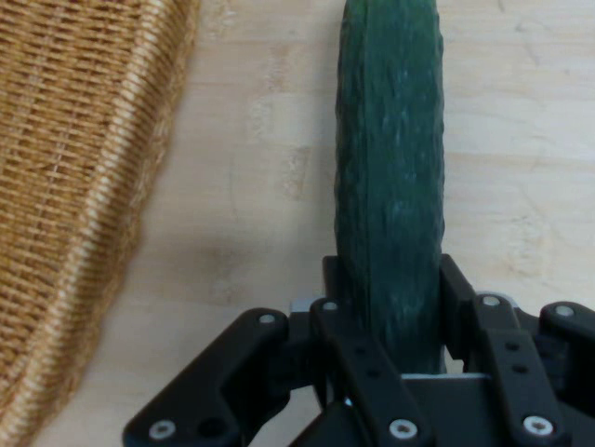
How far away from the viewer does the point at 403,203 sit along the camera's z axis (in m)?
0.168

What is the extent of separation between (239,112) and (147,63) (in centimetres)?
7.2

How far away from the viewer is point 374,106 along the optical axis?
0.566 feet

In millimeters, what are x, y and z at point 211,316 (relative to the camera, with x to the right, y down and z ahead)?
(-37, 40, 239)

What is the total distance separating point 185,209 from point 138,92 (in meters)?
0.075

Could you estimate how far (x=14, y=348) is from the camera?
251mm

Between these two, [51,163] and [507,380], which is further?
[51,163]

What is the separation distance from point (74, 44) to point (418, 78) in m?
0.175

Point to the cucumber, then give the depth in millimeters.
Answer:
(390, 186), 168 millimeters

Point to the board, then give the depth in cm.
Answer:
(252, 186), 24.5 cm

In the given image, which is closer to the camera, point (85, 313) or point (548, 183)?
point (85, 313)

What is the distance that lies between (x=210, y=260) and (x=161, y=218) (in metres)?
0.030

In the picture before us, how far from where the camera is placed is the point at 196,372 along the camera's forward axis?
120mm

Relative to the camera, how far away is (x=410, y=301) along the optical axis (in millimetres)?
165

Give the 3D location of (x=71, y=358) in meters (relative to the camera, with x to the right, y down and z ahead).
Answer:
(-0.079, 0.047, 0.198)

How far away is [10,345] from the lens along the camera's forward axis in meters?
0.251

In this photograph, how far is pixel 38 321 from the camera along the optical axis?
0.251 m

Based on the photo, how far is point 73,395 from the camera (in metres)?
0.239

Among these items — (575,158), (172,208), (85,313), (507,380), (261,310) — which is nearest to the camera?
(507,380)
